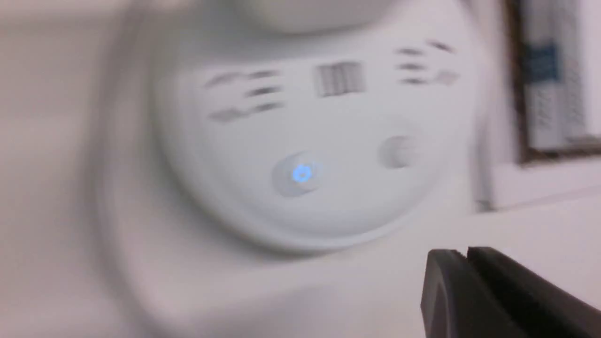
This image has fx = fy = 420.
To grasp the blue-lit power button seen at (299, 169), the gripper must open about 0.9 in.
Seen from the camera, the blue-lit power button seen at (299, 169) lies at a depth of 6.8 in.
